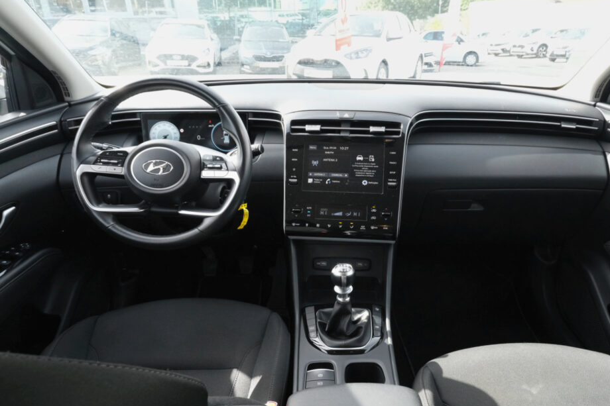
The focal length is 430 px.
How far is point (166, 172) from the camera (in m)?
0.866
